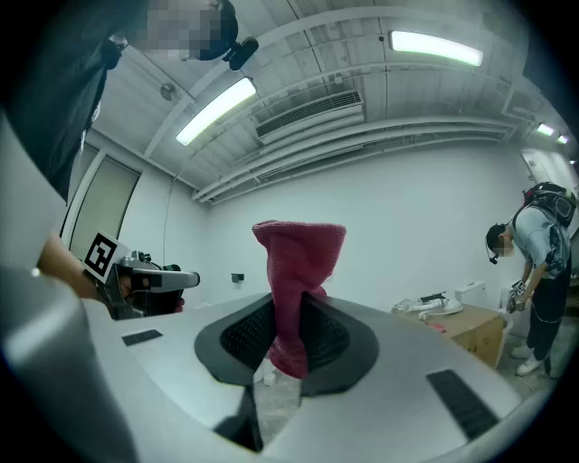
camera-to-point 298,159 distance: 5.3 ft
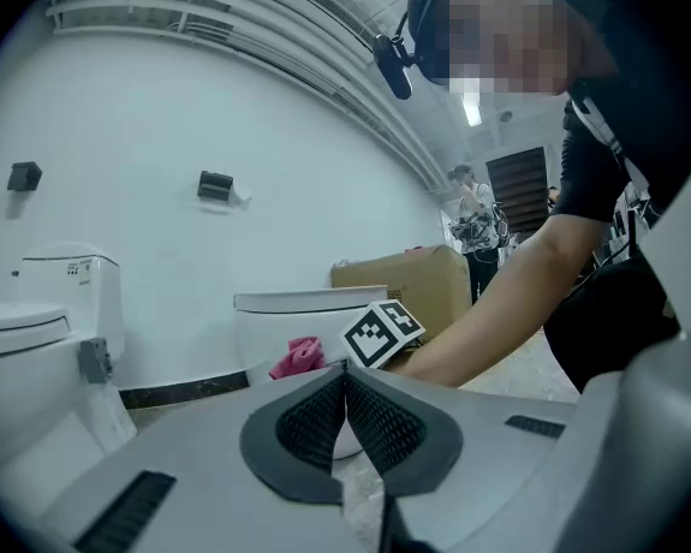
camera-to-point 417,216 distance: 8.5 ft
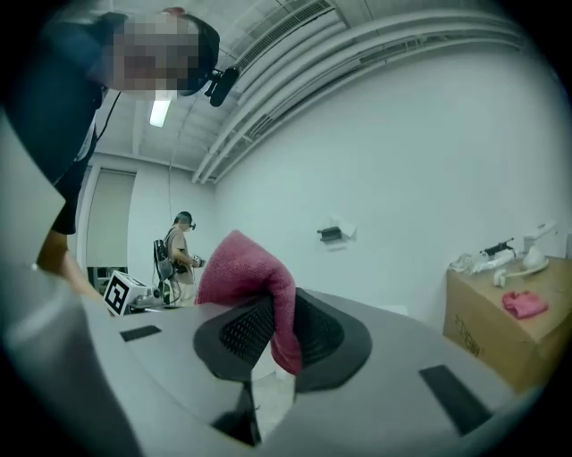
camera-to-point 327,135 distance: 3.6 ft
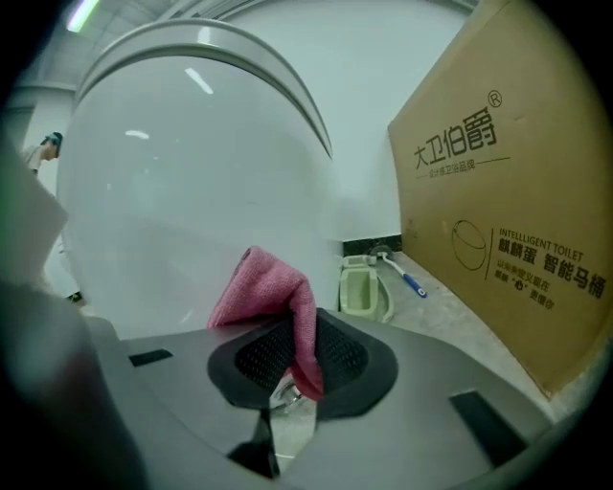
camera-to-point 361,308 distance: 1.1 ft
